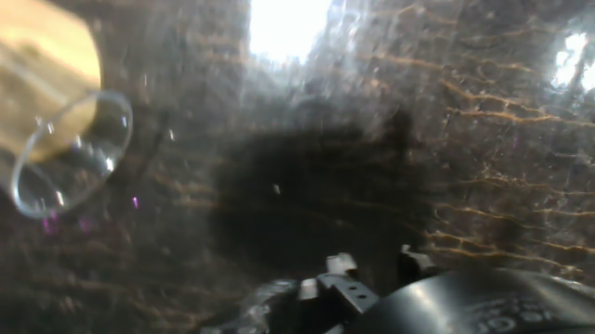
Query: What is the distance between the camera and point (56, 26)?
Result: 37.4cm
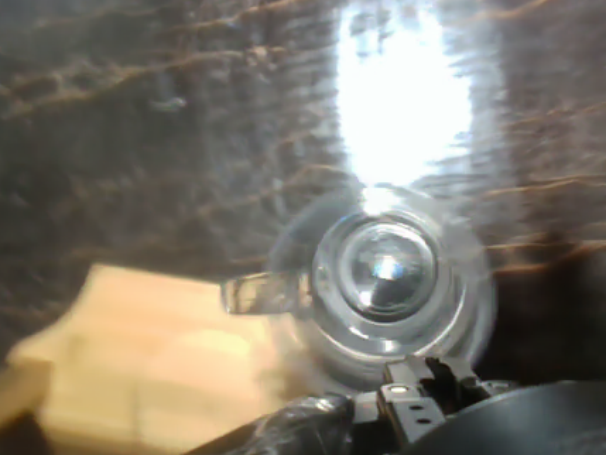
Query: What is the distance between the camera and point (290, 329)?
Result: 39.2cm
